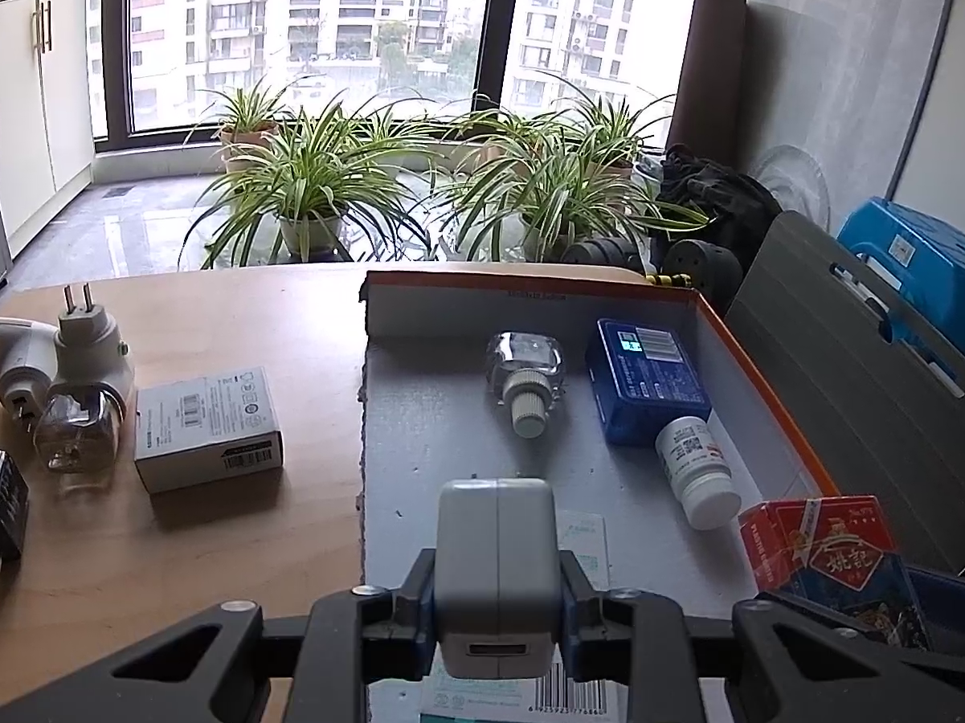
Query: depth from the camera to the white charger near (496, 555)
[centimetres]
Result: 12.2 cm
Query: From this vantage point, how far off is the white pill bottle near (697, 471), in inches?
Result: 11.3 in
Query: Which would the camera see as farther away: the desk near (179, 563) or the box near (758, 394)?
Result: the box
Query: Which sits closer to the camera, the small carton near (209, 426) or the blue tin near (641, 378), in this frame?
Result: the small carton
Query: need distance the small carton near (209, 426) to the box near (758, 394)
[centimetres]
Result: 30.0 cm
